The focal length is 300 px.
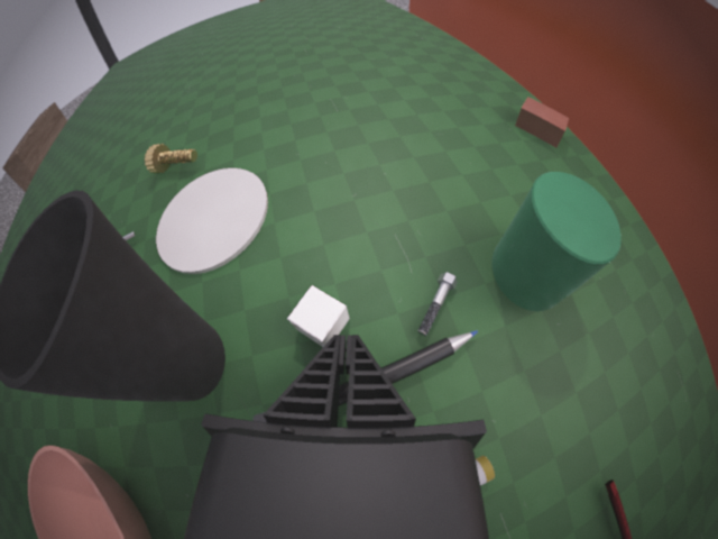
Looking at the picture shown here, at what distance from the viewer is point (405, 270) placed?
17.6 cm

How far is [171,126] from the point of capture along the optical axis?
280mm

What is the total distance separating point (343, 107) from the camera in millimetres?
260

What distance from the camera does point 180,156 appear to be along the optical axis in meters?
0.219

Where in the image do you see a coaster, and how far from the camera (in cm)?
(212,220), 19.8 cm

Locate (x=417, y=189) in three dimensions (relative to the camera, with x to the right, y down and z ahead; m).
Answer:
(0.042, -0.058, 0.205)

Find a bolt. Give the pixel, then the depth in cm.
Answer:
(438,301), 15.8 cm

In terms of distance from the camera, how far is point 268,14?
509mm

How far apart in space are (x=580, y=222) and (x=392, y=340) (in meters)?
0.115

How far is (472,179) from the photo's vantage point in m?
0.208

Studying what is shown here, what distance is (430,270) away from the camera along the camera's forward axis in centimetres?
17.5

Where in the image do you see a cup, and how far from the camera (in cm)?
(99,318), 6.1 cm

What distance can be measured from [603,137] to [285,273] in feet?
1.852

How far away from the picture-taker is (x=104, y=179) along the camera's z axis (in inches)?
9.89

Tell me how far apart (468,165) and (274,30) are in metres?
0.490

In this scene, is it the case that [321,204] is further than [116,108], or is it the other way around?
[116,108]

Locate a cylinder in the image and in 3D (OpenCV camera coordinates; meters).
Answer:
(555, 241), at (0.085, -0.012, 0.109)

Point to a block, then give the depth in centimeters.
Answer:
(319, 316), 14.3 centimeters

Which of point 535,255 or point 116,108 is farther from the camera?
point 116,108

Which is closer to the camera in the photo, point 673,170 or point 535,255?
point 535,255

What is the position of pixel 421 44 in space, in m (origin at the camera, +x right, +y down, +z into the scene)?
(0.092, -0.331, 0.342)

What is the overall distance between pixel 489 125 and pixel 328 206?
17.8cm
